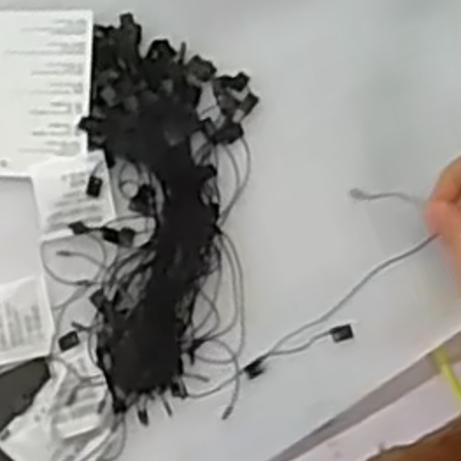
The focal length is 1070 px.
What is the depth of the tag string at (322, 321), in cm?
52.8
